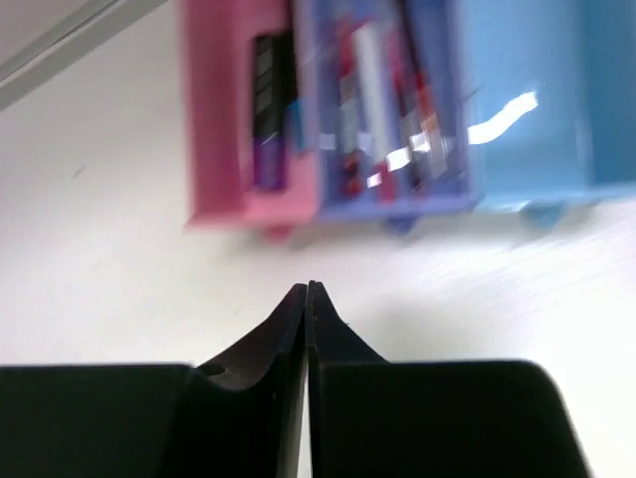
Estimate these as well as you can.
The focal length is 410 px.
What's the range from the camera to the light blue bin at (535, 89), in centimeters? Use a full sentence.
The z-distance from the camera to the light blue bin at (535, 89) is 23.3 cm.
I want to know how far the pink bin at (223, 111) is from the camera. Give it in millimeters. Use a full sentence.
Measured from the camera, the pink bin at (223, 111) is 260 mm away.
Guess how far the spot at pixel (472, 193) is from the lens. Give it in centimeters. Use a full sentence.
Seen from the camera, the spot at pixel (472, 193) lies at a depth of 18.1 cm.
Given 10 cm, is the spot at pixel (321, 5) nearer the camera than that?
no
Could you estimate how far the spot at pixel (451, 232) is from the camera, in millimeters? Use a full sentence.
From where the picture was taken, the spot at pixel (451, 232) is about 255 mm away.
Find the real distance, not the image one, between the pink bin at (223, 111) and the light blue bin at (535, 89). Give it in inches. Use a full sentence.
The distance of the pink bin at (223, 111) from the light blue bin at (535, 89) is about 7.4 in.
